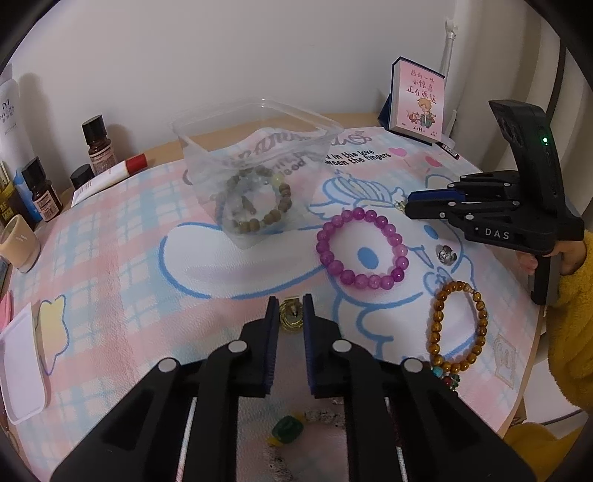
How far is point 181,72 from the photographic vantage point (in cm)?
21.7

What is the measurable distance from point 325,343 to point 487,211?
0.158 m

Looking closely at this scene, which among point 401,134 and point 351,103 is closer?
point 401,134

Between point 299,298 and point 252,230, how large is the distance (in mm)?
59

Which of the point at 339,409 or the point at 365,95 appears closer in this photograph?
the point at 339,409

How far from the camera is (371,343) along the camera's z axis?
0.123 m

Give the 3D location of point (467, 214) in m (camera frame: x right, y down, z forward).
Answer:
(0.138, -0.027, 0.139)

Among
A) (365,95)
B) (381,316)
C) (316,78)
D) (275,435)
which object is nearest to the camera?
(275,435)

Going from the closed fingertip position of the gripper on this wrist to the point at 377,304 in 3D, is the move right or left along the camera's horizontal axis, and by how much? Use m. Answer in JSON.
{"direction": "right", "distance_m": 0.056}

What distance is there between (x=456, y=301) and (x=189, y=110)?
15.52 inches

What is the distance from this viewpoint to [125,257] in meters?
0.140

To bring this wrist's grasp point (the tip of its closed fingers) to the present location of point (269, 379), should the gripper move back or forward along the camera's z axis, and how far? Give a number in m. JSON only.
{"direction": "back", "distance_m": 0.062}

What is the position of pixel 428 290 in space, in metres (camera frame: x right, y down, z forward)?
(0.099, 0.030, 0.143)

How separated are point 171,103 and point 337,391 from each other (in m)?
0.366

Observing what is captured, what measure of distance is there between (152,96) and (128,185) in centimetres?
14.5

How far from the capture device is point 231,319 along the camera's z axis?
0.125 metres

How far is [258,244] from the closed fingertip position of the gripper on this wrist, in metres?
0.055

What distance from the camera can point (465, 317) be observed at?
0.424ft

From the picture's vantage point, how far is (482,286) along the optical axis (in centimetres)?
15.6

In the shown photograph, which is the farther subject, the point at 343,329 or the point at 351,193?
the point at 351,193

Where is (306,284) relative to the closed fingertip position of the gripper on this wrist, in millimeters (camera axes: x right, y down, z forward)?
(9, -12, 16)

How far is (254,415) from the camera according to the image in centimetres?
9.1

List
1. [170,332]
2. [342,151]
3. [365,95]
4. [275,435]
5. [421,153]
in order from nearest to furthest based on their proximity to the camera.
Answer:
[275,435] < [170,332] < [342,151] < [421,153] < [365,95]

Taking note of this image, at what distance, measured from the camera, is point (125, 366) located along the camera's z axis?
0.306 feet

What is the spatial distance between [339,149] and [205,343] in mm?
267

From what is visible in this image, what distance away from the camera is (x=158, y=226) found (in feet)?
0.534

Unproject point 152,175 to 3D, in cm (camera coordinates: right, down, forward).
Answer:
(-15.5, -8.0, 20.8)
